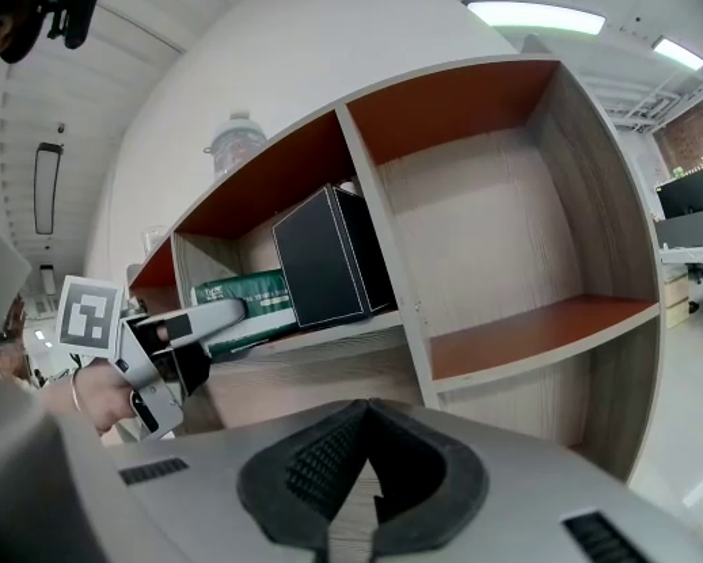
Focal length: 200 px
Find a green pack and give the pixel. <253, 311>
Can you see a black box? yes
